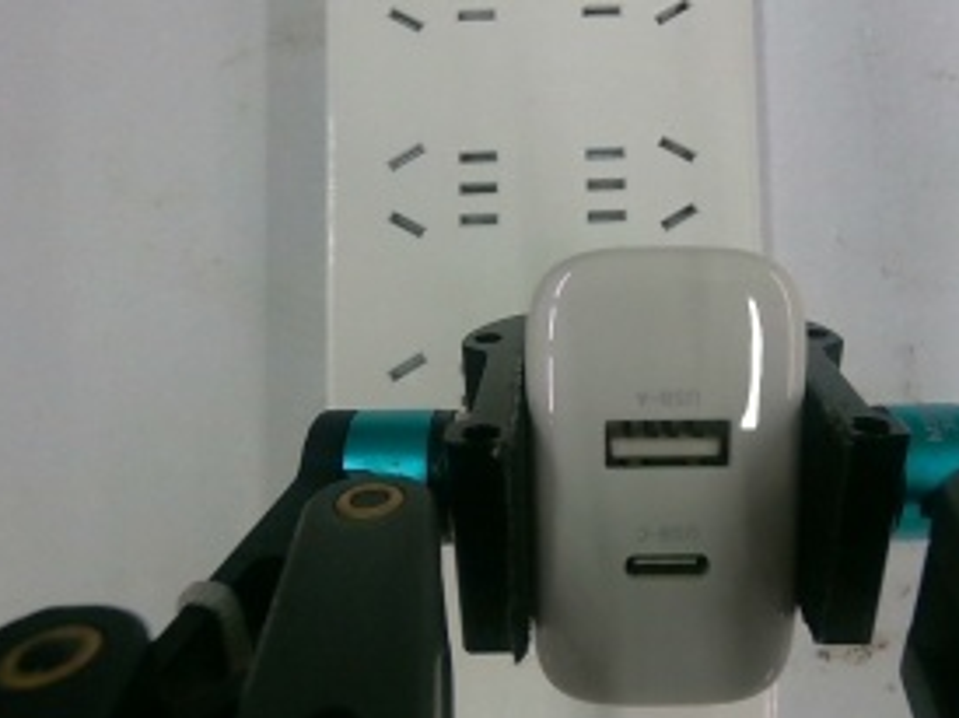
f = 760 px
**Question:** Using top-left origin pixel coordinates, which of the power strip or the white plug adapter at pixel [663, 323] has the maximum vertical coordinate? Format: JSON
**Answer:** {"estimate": "the white plug adapter"}

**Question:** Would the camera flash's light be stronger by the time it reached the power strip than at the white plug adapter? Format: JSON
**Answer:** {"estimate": "no"}

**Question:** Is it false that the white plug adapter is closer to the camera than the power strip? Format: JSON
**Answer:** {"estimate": "no"}

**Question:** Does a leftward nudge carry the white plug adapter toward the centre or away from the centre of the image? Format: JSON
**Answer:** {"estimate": "toward the centre"}

